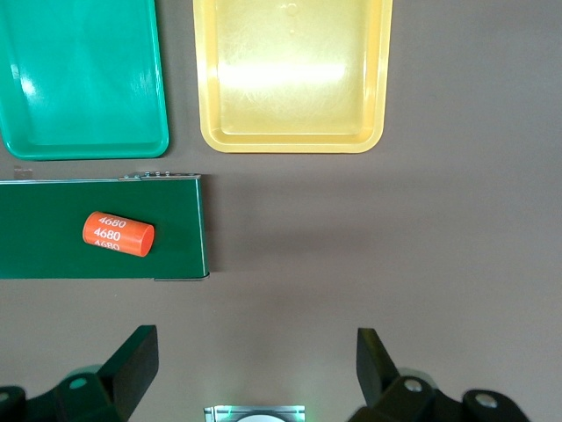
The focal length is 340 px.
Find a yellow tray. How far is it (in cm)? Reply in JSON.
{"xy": [291, 72], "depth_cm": 49.5}
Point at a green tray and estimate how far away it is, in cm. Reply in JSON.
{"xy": [44, 214], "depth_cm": 49.4}
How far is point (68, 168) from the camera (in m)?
0.54
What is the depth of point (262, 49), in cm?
48.7
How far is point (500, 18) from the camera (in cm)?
47.0
